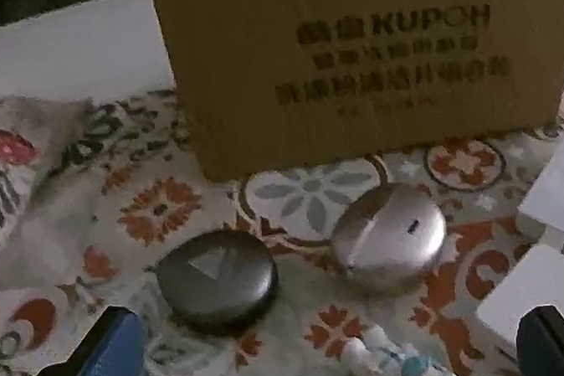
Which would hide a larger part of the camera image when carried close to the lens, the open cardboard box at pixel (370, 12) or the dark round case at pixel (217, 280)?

The open cardboard box.

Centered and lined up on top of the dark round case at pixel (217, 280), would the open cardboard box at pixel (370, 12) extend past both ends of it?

Yes.

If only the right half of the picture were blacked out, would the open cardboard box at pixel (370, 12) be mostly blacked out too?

Yes.

